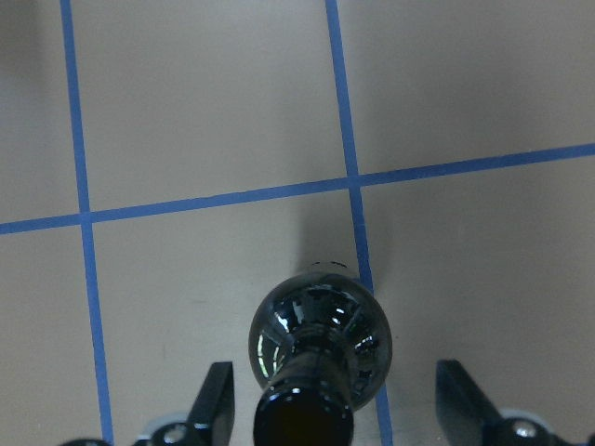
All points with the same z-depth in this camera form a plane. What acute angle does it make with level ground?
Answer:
about 5 deg
